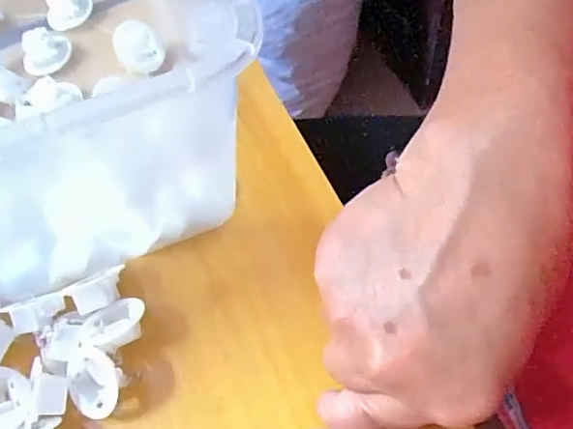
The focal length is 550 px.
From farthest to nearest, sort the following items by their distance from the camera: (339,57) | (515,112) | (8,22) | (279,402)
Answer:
(339,57) → (8,22) → (279,402) → (515,112)

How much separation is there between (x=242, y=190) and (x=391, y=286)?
0.15m

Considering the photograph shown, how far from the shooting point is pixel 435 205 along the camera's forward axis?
0.18 m

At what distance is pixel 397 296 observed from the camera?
180mm

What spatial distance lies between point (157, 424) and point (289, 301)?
0.286ft

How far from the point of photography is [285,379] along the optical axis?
0.882 feet

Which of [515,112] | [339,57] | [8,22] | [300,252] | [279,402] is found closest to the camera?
[515,112]

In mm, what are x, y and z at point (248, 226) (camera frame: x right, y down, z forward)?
(-21, 7, 308)

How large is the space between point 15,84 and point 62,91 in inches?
1.29

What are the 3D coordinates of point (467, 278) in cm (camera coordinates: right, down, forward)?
(5.7, 2.0, 17.3)

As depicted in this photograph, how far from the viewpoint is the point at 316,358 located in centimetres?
27.2

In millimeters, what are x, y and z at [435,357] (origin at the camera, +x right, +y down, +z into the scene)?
(47, 45, 175)

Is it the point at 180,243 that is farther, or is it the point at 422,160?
the point at 180,243

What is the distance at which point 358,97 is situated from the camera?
97.8cm

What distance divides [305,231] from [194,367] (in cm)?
9.3

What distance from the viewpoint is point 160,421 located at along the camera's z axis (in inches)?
10.41

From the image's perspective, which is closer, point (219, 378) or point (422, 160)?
point (422, 160)

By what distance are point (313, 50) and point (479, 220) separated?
63.1 centimetres

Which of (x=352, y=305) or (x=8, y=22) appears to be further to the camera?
(x=8, y=22)

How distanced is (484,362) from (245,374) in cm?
13.1

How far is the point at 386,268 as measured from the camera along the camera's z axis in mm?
184

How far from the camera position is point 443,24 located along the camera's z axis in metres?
0.95

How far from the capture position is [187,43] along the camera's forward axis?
1.194ft
